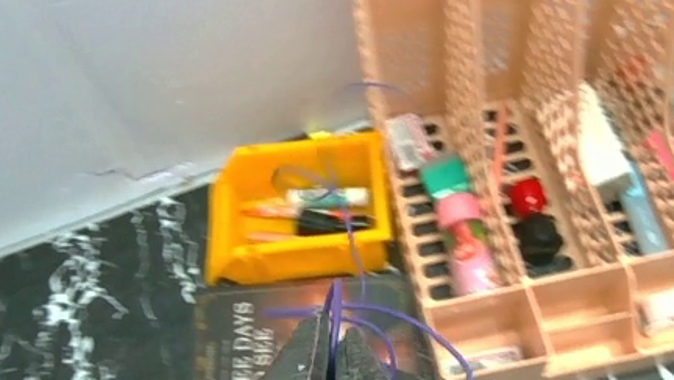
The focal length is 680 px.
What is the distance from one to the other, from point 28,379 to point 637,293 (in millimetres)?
564

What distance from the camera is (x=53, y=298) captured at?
2.254 ft

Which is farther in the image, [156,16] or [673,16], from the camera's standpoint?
[156,16]

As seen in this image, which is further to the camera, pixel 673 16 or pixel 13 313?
pixel 13 313

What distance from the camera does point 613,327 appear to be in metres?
0.544

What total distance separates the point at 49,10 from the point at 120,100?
114 millimetres

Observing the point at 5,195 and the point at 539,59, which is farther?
the point at 5,195

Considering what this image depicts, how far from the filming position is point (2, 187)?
0.694 metres

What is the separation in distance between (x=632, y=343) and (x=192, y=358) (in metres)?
0.390

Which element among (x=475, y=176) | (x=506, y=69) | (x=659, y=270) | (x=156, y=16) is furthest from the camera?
(x=506, y=69)

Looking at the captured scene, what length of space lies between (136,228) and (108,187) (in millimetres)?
57

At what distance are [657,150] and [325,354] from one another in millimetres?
611

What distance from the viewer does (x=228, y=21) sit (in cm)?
63.6

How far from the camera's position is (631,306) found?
1.732 feet

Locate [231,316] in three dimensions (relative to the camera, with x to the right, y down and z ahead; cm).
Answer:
(-9.9, 12.1, 63.1)

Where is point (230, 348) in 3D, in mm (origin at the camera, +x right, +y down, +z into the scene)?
(-99, 147, 617)

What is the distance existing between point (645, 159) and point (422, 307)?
28.1 centimetres

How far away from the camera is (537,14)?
622mm

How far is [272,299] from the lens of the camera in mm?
633

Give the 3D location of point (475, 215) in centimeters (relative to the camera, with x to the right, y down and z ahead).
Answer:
(12.7, 2.5, 62.3)

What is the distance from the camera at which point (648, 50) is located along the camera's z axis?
0.602 m

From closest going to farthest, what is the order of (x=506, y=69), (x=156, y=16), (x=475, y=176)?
(x=156, y=16) < (x=475, y=176) < (x=506, y=69)

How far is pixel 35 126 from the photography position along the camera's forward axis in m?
0.653
